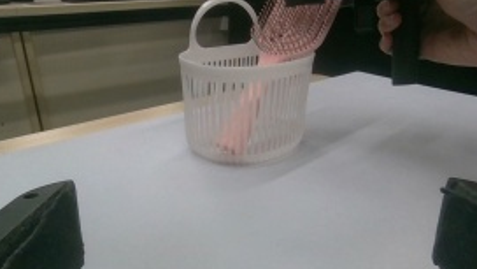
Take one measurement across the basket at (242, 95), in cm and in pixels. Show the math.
Real size ≈ 12.1 cm
Edges: (180, 74), (307, 90)
Size in pixels = √((307 − 180)² + (90 − 74)²) = 128 px
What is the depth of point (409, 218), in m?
0.283
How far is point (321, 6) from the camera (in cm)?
34.3
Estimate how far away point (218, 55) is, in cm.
38.6
